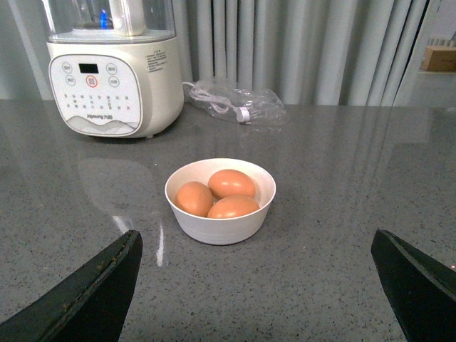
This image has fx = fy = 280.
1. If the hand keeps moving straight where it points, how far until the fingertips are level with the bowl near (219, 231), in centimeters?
13.5 cm
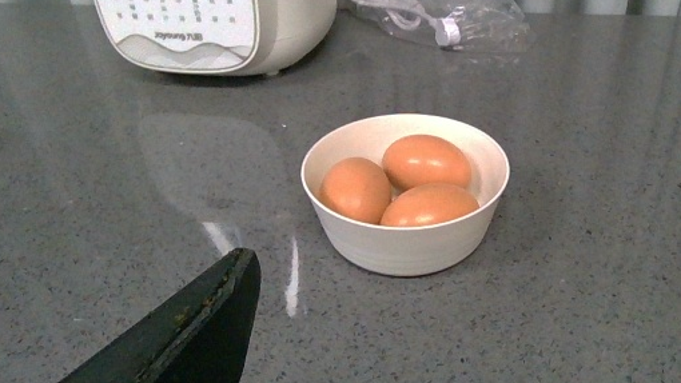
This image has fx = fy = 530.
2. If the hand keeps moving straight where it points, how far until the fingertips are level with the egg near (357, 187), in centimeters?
17.2 cm
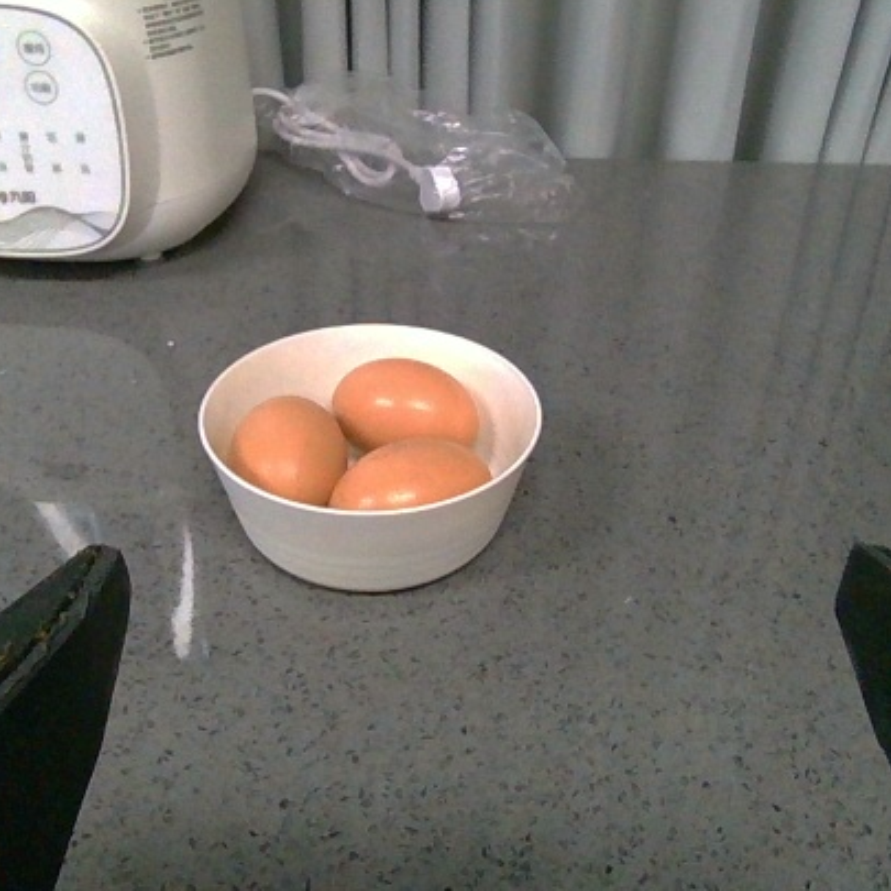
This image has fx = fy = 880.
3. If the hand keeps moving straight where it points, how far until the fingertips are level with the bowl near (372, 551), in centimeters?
13.5 cm
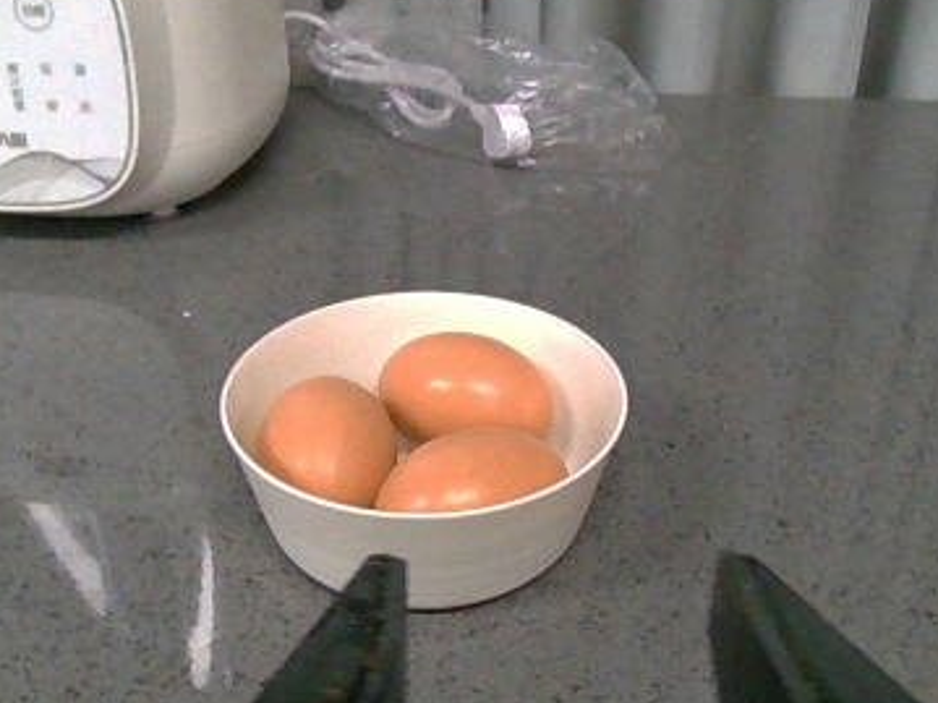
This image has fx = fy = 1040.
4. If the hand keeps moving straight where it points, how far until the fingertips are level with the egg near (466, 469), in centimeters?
15.2 cm
